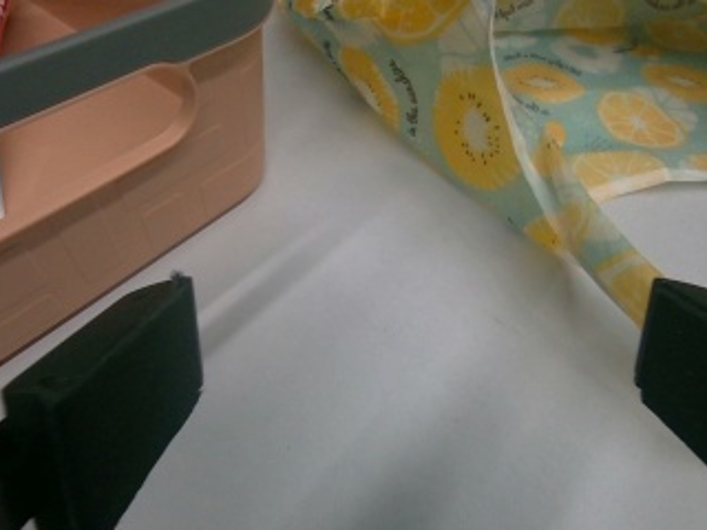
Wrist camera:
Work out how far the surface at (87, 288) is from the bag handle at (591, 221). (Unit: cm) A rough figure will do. 18 cm.
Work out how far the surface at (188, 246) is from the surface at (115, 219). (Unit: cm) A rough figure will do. 4 cm.
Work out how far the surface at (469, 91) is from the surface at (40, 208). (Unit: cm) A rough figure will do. 15 cm.
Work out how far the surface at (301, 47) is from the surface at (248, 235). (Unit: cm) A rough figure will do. 15 cm.
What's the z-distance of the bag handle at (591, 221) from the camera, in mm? 174 mm.
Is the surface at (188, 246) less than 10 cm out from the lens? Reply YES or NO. NO.
